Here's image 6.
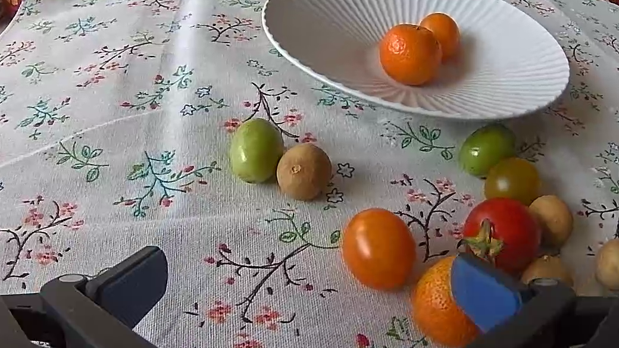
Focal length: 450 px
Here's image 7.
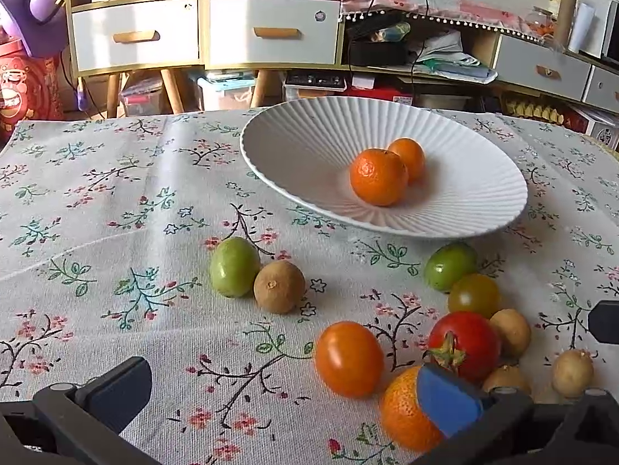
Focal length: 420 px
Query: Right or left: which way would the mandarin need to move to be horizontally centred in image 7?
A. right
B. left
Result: B
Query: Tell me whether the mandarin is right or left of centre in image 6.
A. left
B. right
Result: B
